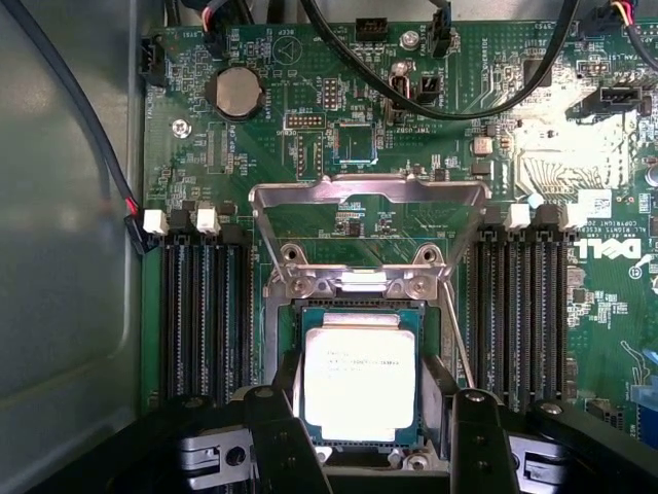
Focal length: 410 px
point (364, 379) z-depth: 15.6 cm
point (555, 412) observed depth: 9.8 cm
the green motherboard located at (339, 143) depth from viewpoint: 16.6 cm
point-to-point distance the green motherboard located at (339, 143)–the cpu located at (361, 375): 9.3 cm
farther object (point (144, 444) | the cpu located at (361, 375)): the cpu located at (361, 375)
